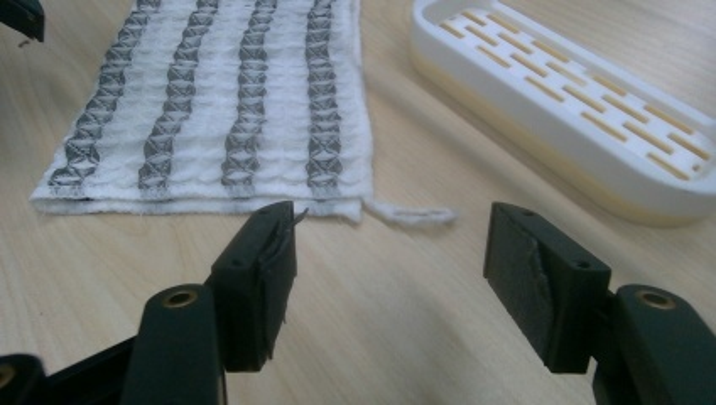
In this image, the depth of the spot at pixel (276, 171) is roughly 16.2 cm.
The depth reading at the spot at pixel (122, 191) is 15.3 cm.
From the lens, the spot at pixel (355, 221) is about 15.0 cm away.
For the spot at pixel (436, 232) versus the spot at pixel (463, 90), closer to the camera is the spot at pixel (436, 232).
